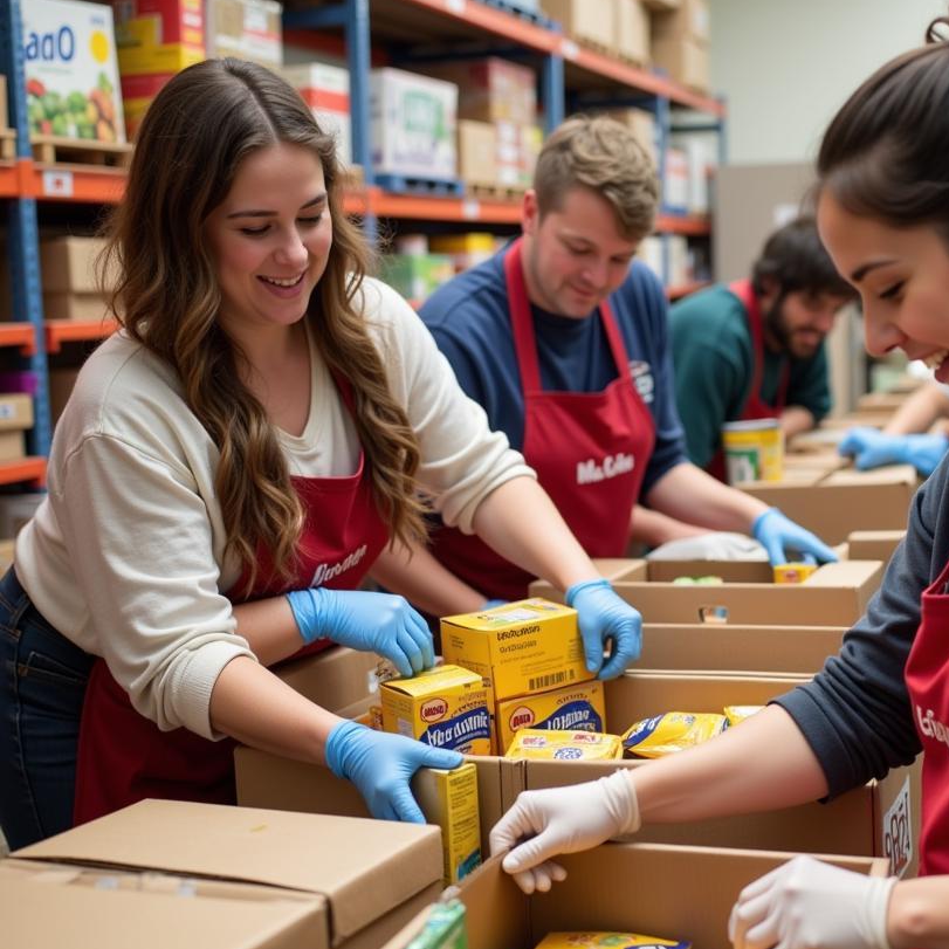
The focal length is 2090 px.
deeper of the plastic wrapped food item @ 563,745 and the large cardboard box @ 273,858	the plastic wrapped food item
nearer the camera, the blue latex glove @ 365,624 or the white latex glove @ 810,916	the white latex glove
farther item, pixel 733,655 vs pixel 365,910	pixel 733,655
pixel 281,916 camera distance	1.85m
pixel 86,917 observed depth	1.87m
